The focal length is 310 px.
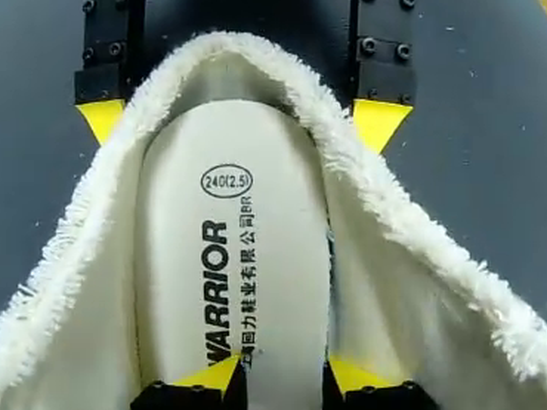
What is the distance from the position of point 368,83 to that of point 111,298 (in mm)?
99

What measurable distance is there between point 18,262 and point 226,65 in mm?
140

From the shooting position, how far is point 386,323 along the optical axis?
8.0 cm

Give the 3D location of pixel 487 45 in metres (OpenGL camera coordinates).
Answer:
(0.135, 0.110, -0.149)

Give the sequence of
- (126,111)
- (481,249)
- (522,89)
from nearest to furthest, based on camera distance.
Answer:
1. (126,111)
2. (481,249)
3. (522,89)

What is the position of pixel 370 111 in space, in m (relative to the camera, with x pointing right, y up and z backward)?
(0.031, 0.031, -0.096)

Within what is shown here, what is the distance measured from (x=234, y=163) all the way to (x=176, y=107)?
0.092 ft

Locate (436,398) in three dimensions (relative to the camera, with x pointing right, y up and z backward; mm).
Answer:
(42, -48, -60)

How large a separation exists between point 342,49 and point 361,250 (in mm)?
110

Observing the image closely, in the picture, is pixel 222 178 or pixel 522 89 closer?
pixel 222 178

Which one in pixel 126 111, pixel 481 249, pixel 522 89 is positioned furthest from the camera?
pixel 522 89

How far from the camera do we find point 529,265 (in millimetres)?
120

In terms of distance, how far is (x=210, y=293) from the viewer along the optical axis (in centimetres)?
9.6

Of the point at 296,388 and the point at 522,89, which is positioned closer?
the point at 296,388

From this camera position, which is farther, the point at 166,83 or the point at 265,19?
the point at 265,19

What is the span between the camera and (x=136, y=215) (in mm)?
97

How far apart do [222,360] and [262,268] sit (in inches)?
1.30

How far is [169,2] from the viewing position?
0.497 feet

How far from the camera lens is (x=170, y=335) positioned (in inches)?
3.60

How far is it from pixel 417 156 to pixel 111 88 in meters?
0.128

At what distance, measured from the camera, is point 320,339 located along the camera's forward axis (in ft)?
0.306

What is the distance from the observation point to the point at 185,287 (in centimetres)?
9.6

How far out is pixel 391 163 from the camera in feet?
0.426
